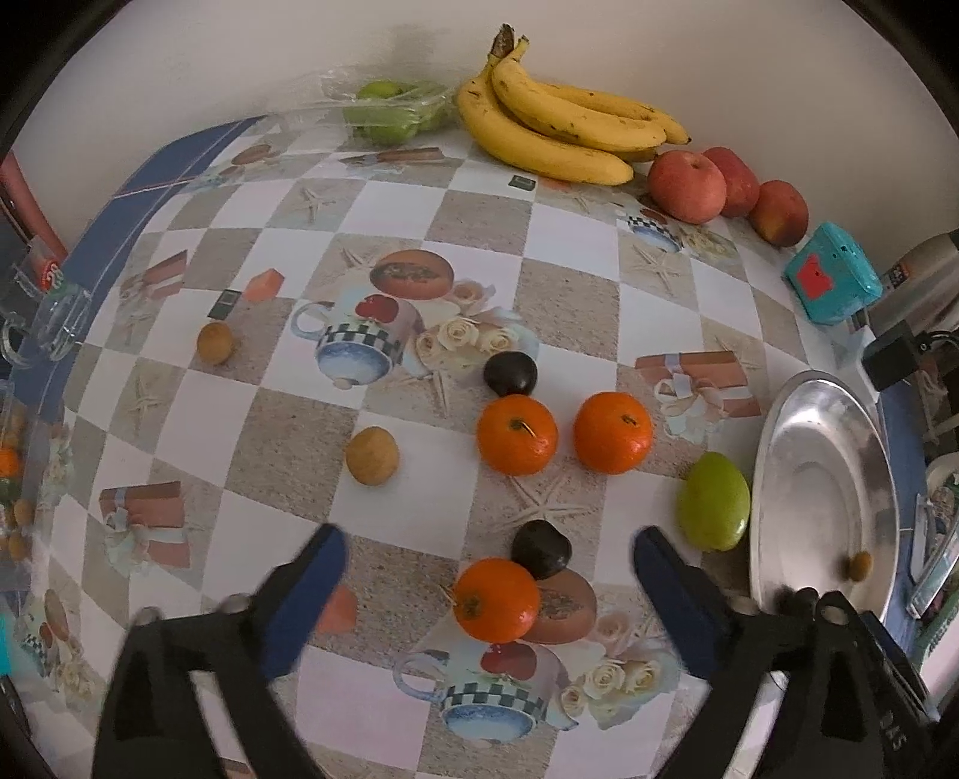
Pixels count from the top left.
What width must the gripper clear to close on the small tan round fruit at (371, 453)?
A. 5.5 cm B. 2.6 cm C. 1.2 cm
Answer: B
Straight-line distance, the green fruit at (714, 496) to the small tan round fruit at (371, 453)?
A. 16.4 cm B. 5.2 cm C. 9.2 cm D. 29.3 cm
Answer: A
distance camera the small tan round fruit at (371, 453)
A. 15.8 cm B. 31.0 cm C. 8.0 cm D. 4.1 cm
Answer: A
